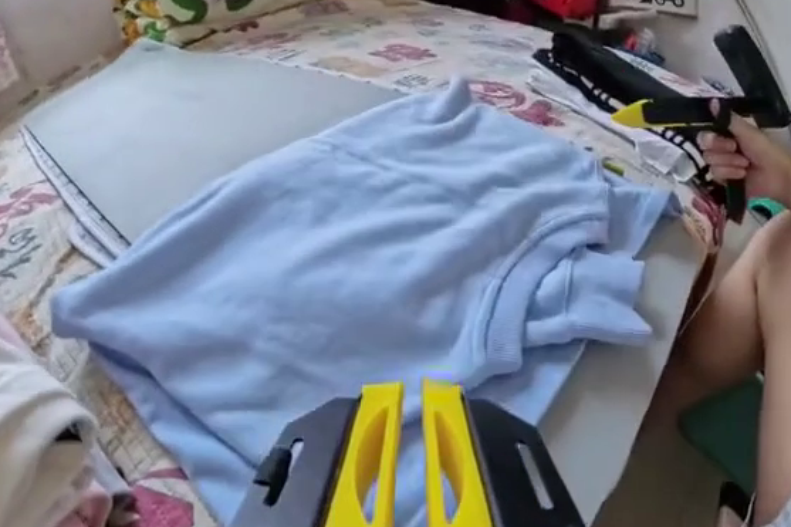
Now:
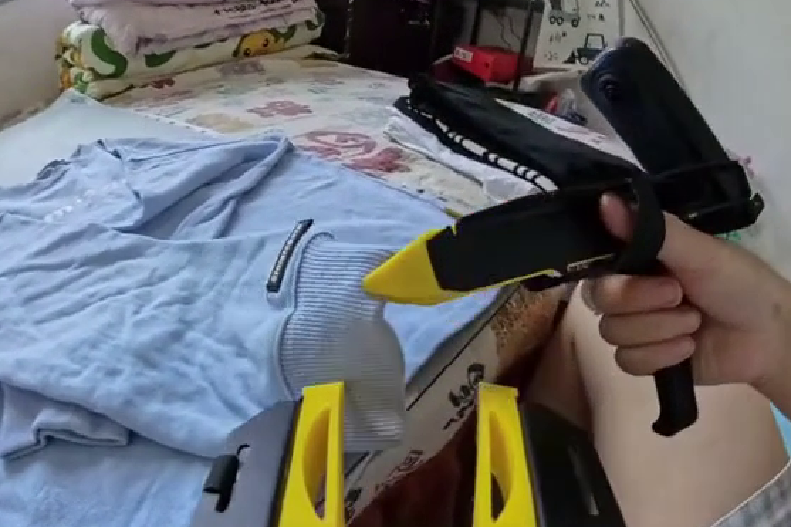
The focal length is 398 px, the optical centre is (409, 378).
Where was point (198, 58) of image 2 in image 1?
[280, 0]
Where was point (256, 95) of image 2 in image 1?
[367, 37]
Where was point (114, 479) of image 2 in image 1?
hidden
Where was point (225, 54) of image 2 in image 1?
out of view
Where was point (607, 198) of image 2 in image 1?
moved
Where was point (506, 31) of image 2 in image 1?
out of view
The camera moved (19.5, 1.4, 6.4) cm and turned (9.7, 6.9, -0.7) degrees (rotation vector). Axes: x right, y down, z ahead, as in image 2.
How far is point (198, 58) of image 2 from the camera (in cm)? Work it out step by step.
In image 1: (280, 0)
Lens distortion: too large to triangulate
Estimated depth ≈ 98.4 cm
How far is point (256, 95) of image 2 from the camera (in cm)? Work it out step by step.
In image 1: (367, 37)
Lens distortion: too large to triangulate
Estimated depth ≈ 83.6 cm
